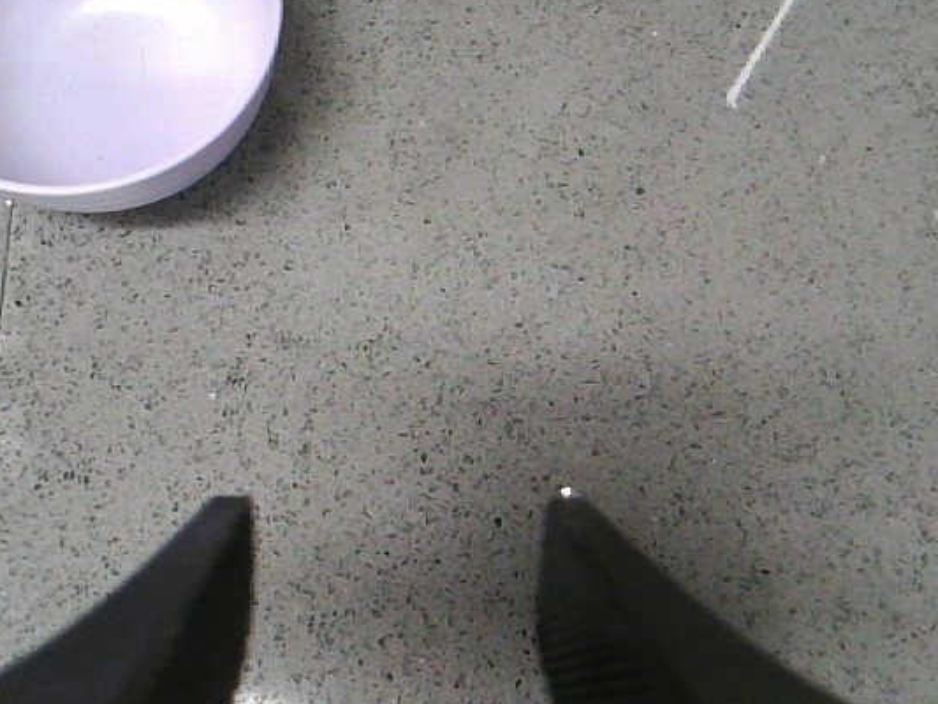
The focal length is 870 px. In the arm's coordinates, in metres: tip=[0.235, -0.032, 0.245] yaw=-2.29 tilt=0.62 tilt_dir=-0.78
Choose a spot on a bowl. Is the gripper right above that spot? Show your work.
Bowl: pixel (88, 80)
Where the gripper would land: (367, 560)
Error right in the picture ≈ -0.109 m
Error up in the picture ≈ 0.174 m
Picture right, in the arm's axes = (cos(yaw), sin(yaw)) = (cos(-2.29), sin(-2.29)) = (-0.659, -0.752)
Picture up, in the arm's axes = (-sin(yaw), cos(yaw)) = (0.752, -0.659)
Move = error right × picture right + error up × picture up = -0.109 × (-0.659, -0.752) + 0.174 × (0.752, -0.659) = (0.203, -0.033) m
Goal = tip + move = (0.235, -0.032) + (0.203, -0.033) = (0.438, -0.065) m
Distance to move = √(0.203² + (-0.033)²) = 0.206 m
Lined up (within 0.02 m)? 0.206 ≥ 0.02, so no
